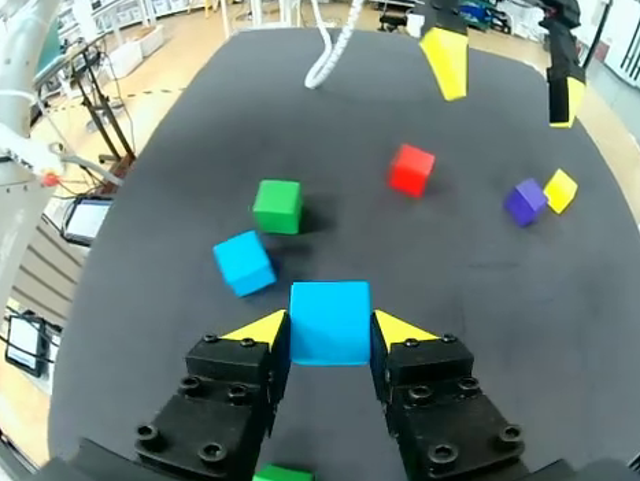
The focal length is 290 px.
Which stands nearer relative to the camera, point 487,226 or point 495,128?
point 487,226

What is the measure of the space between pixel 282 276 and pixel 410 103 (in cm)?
26.7

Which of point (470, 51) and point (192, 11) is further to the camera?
point (192, 11)

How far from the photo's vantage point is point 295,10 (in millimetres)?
2205

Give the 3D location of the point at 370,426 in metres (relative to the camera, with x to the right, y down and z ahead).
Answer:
(0.030, 0.122, 0.157)

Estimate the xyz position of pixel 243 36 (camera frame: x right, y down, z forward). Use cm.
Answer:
(-16.0, -39.3, 45.0)

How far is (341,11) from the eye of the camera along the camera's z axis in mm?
2607

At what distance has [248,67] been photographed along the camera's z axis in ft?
1.227

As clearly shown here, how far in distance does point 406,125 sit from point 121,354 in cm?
36.0

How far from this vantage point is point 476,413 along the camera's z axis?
0.050m

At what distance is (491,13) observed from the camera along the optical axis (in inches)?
100.54

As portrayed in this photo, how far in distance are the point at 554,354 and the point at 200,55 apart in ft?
9.275

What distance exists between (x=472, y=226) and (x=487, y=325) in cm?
9.0

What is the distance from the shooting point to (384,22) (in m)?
2.164

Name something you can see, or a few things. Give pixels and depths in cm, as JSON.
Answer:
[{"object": "blue cube", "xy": [330, 315], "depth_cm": 10.5}]

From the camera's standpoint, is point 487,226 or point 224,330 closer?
point 224,330

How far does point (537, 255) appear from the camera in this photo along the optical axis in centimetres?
21.4

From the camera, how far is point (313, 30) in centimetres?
45.1
